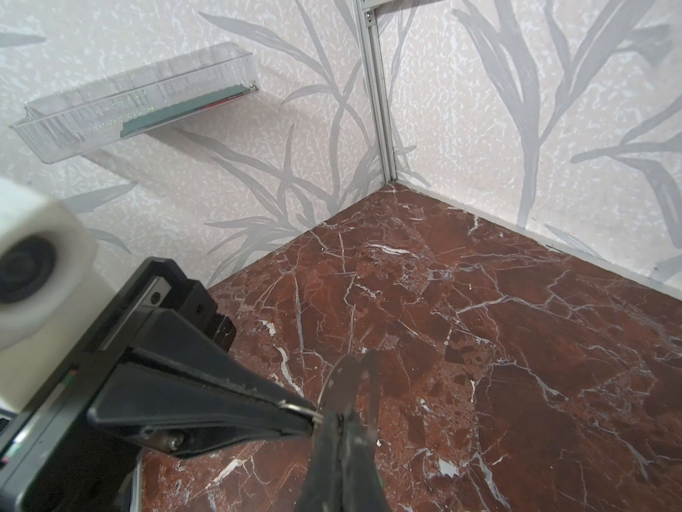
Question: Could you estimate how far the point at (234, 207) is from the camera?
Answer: It's about 27 in away.

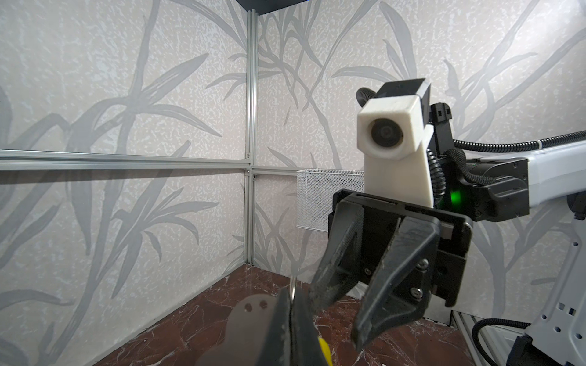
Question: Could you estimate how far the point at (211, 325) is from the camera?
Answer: It's about 20 in away.

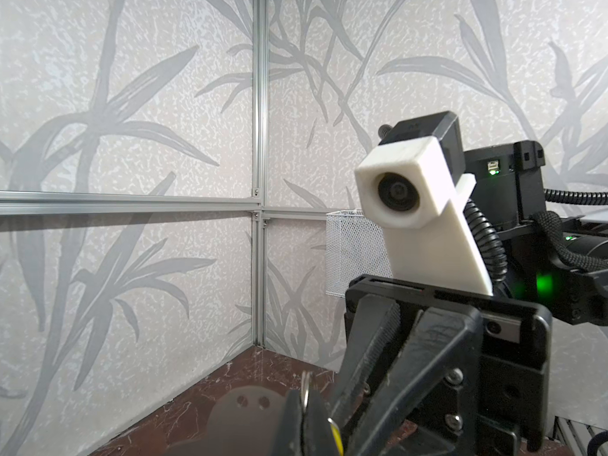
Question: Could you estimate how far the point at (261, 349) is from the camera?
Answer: It's about 32 in away.

